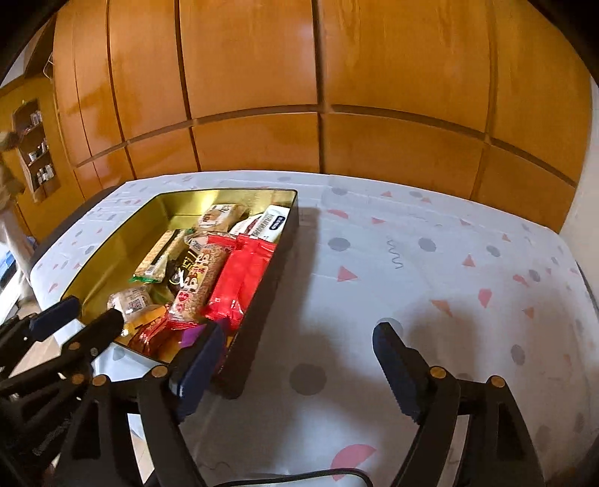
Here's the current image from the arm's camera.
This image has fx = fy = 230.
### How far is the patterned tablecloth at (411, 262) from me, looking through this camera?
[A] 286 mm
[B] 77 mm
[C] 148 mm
A

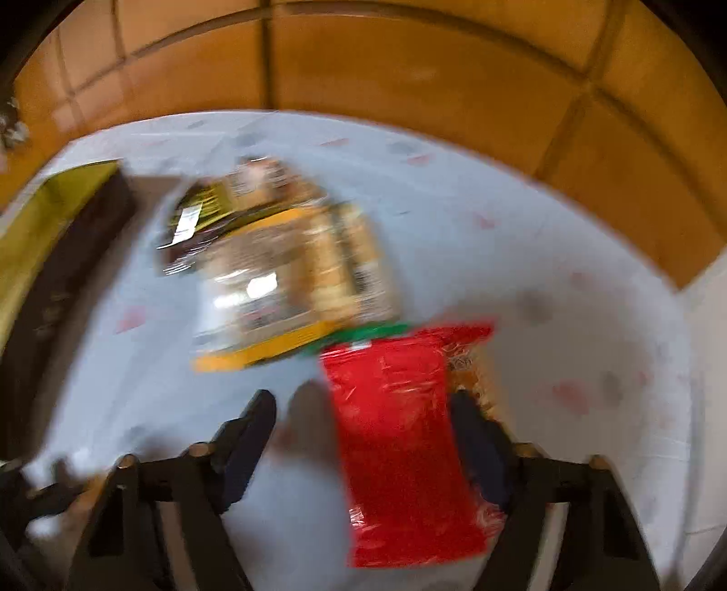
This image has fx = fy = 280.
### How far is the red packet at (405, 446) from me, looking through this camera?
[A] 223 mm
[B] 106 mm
B

